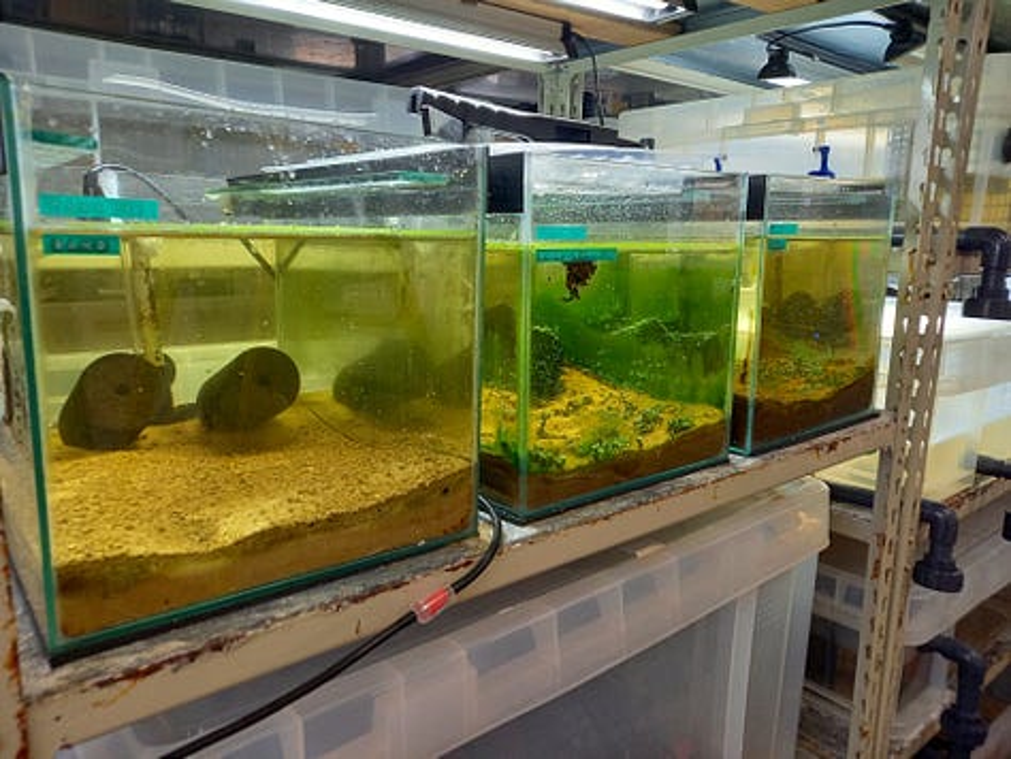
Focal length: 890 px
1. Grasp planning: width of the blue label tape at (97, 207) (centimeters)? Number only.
1.2
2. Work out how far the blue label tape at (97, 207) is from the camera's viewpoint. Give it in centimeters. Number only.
49.9
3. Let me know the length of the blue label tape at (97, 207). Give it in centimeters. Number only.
6.5
